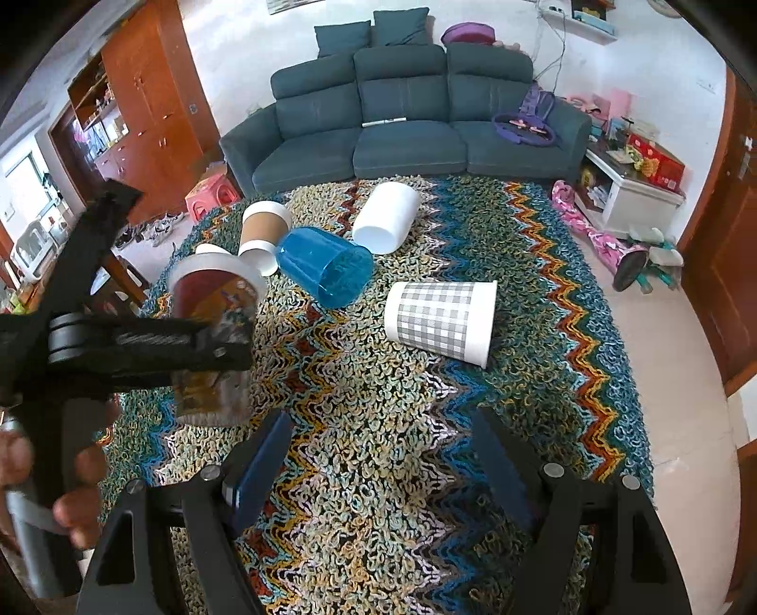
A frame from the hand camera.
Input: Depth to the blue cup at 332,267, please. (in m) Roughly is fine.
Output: 0.26
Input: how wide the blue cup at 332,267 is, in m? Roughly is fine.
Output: 0.06
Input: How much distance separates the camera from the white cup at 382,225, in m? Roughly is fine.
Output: 0.30
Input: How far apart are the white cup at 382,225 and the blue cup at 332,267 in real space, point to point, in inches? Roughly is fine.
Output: 3
